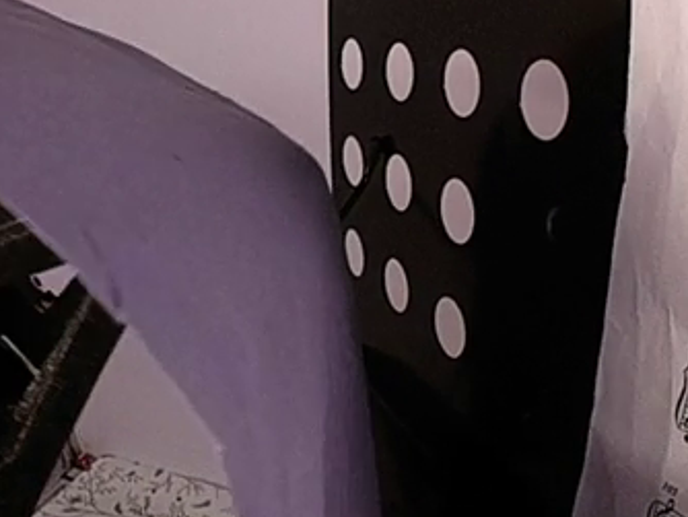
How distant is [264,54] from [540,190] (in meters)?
0.50

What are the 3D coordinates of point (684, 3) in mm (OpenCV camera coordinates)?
(73, -52, 129)

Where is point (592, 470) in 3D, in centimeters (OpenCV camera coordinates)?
(6.7, 5.8, 17.8)

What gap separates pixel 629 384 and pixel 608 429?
16 millimetres

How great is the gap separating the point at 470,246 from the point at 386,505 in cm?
10.4

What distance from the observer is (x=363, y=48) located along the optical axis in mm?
278

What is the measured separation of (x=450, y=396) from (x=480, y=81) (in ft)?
0.36

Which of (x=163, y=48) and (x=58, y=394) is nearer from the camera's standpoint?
(x=58, y=394)

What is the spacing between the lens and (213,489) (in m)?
0.92

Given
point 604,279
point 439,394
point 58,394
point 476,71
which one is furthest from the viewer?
point 439,394

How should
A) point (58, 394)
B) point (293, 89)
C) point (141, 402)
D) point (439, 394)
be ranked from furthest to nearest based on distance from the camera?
point (141, 402), point (293, 89), point (439, 394), point (58, 394)

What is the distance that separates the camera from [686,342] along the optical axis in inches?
5.65

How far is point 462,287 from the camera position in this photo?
0.23 meters

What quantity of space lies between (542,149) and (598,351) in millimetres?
56

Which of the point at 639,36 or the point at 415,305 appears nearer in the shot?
the point at 639,36

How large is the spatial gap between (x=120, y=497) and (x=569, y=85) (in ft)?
3.00

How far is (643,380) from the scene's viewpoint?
15.7 centimetres

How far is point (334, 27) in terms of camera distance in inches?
11.86

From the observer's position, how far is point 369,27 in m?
0.27

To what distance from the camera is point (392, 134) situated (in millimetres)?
267

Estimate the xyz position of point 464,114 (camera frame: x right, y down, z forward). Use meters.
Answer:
(0.039, -0.046, 0.219)

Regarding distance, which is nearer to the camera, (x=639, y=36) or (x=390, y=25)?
(x=639, y=36)

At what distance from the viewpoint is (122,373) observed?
0.92 meters
